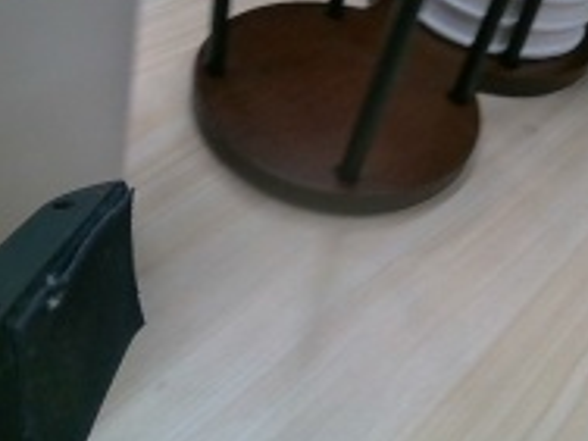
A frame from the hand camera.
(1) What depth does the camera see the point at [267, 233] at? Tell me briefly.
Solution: In camera coordinates, the point at [267, 233] has a depth of 21.2 cm.
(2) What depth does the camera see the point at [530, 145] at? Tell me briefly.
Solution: In camera coordinates, the point at [530, 145] has a depth of 26.0 cm.
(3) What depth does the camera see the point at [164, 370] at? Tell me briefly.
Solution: In camera coordinates, the point at [164, 370] has a depth of 17.9 cm.
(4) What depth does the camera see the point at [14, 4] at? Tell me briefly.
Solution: In camera coordinates, the point at [14, 4] has a depth of 10.8 cm.
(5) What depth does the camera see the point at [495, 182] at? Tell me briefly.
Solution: In camera coordinates, the point at [495, 182] has a depth of 24.3 cm.
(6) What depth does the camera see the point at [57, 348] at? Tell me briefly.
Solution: In camera coordinates, the point at [57, 348] has a depth of 7.6 cm.
